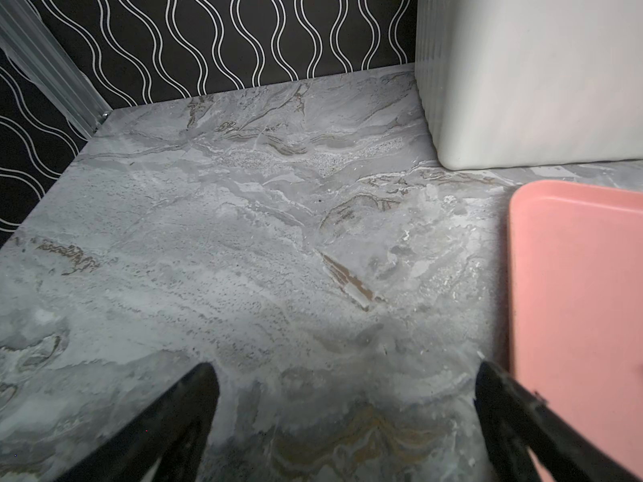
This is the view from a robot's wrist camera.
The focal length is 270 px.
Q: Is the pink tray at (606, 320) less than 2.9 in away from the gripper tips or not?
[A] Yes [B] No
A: B
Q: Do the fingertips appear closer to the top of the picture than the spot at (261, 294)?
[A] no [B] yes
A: A
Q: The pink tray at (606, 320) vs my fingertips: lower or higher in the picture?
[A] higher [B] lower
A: A
